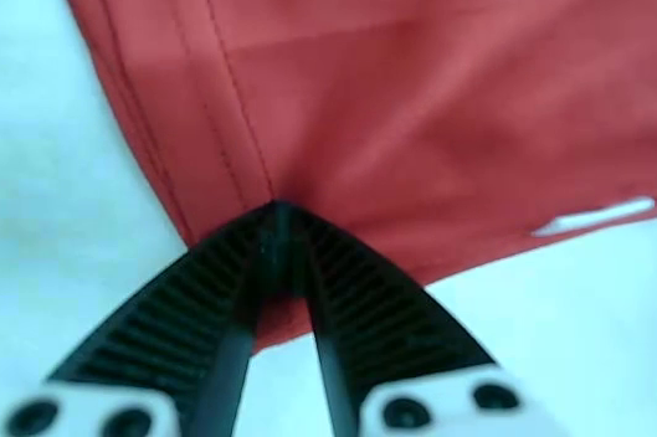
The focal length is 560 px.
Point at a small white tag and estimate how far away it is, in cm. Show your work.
Position in the image: (594, 216)
Edges: (535, 231), (654, 202)
Size in pixels = √((654 - 535)² + (231 - 202)²) = 122 px
Physical size ≈ 3.1 cm
Depth = focal length · physical size / size in pixels = 560 · 3.1 / 122 = 14.2 cm
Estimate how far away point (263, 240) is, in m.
0.11
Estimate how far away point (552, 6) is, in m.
0.12
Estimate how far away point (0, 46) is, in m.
0.12
